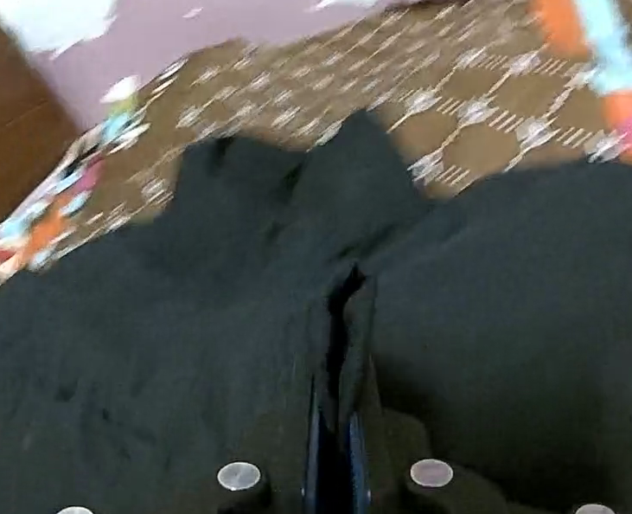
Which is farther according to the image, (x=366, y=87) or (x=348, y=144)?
(x=366, y=87)

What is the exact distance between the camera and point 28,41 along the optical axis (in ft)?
4.22

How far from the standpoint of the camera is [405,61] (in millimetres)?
784

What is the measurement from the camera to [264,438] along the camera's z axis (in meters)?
0.09

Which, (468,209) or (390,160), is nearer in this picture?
(468,209)

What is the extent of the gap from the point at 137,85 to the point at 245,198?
1.07 metres

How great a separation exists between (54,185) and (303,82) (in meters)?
0.66

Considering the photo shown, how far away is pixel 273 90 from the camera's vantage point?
847 millimetres

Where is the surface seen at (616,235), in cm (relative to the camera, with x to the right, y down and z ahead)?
(15.0, -0.9, 23.5)

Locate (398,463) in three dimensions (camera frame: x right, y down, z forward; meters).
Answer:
(0.013, 0.034, 0.082)

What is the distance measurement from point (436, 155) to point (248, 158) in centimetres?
16.4

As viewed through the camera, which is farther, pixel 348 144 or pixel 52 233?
pixel 52 233

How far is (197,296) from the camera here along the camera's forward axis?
1.231 ft

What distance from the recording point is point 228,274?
396 millimetres

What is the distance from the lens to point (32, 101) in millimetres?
1258

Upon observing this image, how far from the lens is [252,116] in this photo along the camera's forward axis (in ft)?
2.60

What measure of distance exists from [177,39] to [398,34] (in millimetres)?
609

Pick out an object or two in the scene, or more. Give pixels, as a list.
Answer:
- jacket [511, 325]
